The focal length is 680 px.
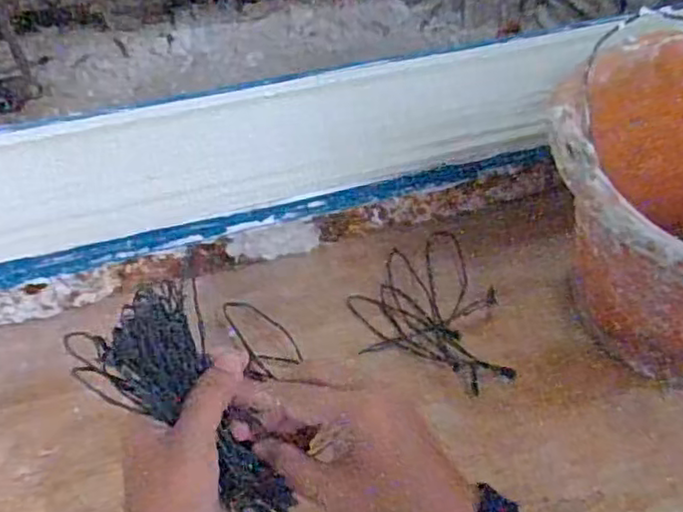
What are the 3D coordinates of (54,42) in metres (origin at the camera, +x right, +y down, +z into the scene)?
(-0.928, -0.690, 2.190)

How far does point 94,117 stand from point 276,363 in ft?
0.925

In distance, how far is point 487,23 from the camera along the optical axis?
2.457 metres

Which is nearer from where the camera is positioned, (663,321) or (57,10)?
(663,321)

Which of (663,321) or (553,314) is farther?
(553,314)

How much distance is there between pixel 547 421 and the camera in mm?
458

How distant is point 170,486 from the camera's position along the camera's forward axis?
0.336 meters

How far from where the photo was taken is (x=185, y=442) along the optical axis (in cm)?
34.1

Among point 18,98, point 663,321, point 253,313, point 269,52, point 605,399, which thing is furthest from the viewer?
point 269,52

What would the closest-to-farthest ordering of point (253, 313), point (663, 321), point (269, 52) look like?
point (663, 321)
point (253, 313)
point (269, 52)

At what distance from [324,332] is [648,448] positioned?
0.233 m

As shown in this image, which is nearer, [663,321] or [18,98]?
[663,321]

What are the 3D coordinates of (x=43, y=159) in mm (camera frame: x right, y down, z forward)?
(-249, -81, 566)

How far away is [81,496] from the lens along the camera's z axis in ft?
1.385

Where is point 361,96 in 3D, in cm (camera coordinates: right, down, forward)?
(1.8, -14.4, 61.1)

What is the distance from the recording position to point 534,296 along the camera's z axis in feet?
1.714

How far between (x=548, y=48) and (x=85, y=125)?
0.419 m

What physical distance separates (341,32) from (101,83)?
35.12 inches

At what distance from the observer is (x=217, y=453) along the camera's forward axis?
34.2 cm

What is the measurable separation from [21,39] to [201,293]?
1.983 m

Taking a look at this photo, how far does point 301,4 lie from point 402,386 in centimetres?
227.5

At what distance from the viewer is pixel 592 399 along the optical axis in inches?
18.39

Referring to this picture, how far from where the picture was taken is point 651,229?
356 millimetres
